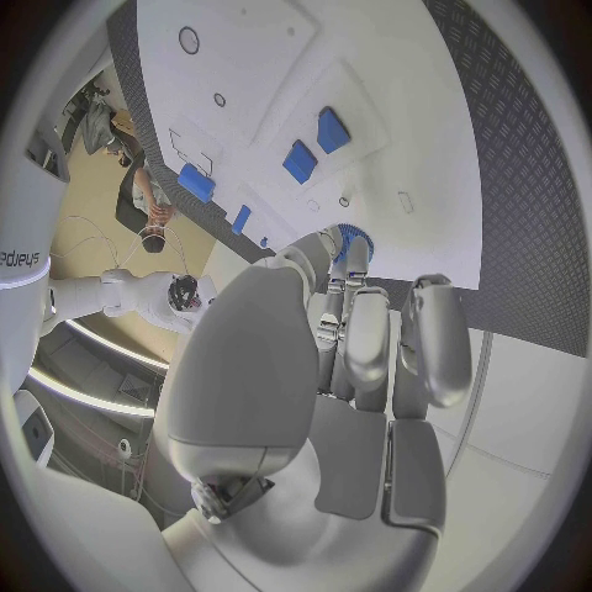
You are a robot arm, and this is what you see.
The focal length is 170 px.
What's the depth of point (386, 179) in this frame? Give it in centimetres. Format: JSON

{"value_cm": 10.7}

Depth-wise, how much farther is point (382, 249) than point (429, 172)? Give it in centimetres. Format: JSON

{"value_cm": 10.1}

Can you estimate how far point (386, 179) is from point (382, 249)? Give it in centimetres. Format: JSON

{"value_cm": 8.6}

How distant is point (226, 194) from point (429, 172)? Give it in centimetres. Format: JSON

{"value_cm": 29.5}

